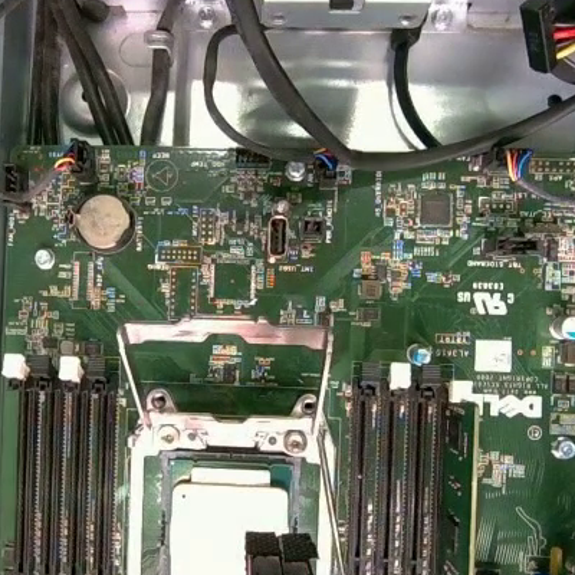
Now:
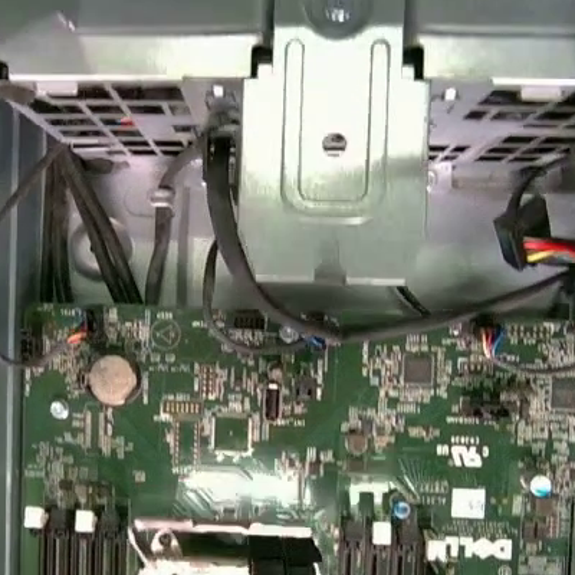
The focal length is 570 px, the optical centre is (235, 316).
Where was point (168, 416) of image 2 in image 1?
[164, 264]
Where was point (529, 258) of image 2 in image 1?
[558, 54]
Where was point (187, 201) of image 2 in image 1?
[186, 46]
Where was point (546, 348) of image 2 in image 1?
[574, 184]
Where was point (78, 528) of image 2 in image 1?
[62, 377]
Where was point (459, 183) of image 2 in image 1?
[474, 24]
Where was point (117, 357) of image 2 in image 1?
[108, 196]
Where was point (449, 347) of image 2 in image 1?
[468, 184]
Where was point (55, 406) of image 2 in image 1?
[40, 255]
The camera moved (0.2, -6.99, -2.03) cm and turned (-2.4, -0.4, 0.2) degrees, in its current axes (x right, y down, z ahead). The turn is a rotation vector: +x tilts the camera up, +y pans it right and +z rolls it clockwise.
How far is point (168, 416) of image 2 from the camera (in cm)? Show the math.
Same point in image 1: (164, 264)
Lens distortion: small
Corrected for the turn = (164, 264) rotated by (2.4, 0.4, -0.2) degrees = (167, 240)
Parallax in y = 240 − 416 = -176 px
Pixels from centre = 240 − 316 = -76 px
Depth = (focal length × move down − pixels from centre × move ahead) ÷ parallax = (570 × (-6.99) − (-76) × (-2.03)) ÷ (-176) = (-3984.3 − 154.28) ÷ (-176) = -4138.58 ÷ (-176) = 23.5 cm
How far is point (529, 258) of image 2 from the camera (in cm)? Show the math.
Same point in image 1: (558, 54)
Lens distortion: small
Corrected for the turn = (558, 54) rotated by (2.4, 0.4, -0.2) degrees = (569, 22)
Parallax in y = 22 − 258 = -236 px
Pixels from centre = 22 − 316 = -294 px
Depth = (focal length × move down − pixels from centre × move ahead) ÷ parallax = (570 × (-6.99) − (-294) × (-2.03)) ÷ (-236) = (-3984.3 − 596.82) ÷ (-236) = -4581.12 ÷ (-236) = 19.4 cm
